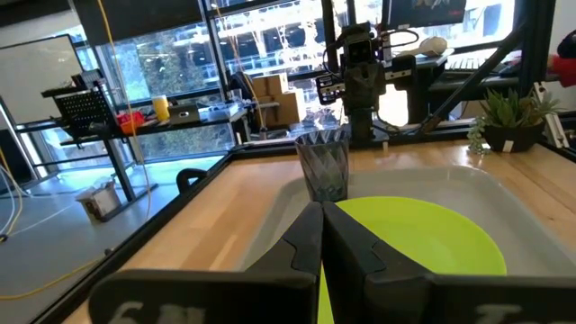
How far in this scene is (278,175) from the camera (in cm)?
65.4

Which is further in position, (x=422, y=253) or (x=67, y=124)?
(x=67, y=124)

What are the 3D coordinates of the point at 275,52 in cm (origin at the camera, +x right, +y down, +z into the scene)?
(-14.9, -113.5, 295.4)

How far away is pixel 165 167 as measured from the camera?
347.1 cm

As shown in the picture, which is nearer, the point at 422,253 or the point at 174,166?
the point at 422,253

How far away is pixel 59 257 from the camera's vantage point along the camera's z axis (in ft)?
6.57

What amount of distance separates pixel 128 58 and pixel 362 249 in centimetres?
371.7

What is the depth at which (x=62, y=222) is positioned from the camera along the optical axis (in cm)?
253.2

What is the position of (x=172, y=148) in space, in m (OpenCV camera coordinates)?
(-1.410, -0.195, 3.468)

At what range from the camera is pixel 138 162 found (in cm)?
348.6

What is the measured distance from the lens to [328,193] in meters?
0.48

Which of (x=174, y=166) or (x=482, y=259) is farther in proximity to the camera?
(x=174, y=166)

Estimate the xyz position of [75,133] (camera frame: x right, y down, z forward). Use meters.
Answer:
(-1.543, -0.220, 2.065)

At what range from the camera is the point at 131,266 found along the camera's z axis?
1.375ft

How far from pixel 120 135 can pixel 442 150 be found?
2062 mm

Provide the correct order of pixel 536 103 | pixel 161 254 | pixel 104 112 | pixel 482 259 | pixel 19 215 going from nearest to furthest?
pixel 482 259 → pixel 161 254 → pixel 536 103 → pixel 104 112 → pixel 19 215

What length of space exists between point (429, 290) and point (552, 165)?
24.58 inches

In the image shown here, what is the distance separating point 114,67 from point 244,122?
6.372ft

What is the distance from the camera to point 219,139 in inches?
133.48

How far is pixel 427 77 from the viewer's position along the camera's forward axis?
977mm

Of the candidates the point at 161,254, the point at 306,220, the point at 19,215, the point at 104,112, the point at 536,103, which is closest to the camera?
the point at 306,220

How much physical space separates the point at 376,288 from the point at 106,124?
2344 millimetres

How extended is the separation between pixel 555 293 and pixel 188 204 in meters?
0.61
